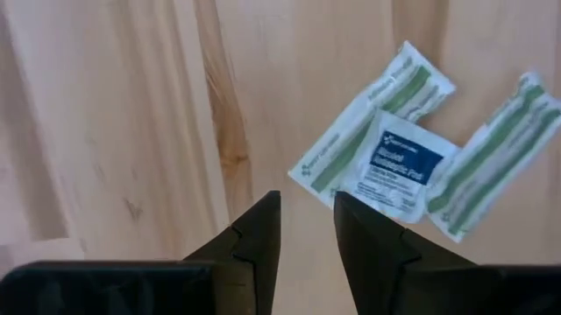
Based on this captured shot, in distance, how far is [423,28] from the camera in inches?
5.57

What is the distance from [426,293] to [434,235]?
0.125 metres

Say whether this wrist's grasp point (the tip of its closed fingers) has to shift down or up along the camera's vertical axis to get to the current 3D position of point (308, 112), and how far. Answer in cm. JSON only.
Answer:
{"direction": "up", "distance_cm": 4.4}

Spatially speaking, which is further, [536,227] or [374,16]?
[536,227]

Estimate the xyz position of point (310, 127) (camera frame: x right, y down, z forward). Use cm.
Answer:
(1.5, -1.7, 14.8)

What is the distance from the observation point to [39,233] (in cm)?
15.1

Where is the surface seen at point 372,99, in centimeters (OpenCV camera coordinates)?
(4.6, -3.1, 14.4)

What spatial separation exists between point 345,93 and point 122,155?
0.393ft

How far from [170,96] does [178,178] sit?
0.043 metres

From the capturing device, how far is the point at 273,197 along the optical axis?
10.0 centimetres

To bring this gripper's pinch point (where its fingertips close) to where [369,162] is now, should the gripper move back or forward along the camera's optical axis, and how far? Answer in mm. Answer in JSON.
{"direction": "forward", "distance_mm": 36}

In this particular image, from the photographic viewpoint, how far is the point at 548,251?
16.5cm

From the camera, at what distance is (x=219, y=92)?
143 mm

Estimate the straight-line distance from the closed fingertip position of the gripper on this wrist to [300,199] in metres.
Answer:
0.044

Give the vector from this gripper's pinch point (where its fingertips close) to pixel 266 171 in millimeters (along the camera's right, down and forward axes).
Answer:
(-18, -13, 41)

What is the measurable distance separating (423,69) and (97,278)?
0.154m

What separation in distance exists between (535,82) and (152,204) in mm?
213

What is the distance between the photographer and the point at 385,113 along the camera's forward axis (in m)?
0.143

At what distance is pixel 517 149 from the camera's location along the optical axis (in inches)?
6.02

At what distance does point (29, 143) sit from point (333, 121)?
0.513ft

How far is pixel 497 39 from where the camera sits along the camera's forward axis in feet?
0.472

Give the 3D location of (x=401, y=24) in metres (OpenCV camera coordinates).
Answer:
(0.059, -0.068, 0.141)

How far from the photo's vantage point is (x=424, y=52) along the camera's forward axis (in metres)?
0.144

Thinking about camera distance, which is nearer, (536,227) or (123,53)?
(123,53)
